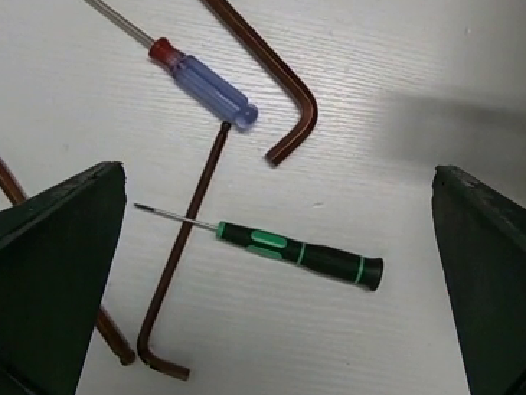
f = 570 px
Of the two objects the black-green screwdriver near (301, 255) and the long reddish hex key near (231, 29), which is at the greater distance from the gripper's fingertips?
the long reddish hex key

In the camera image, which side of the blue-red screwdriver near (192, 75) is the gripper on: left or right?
right

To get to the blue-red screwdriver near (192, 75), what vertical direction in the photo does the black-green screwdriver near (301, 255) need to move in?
up

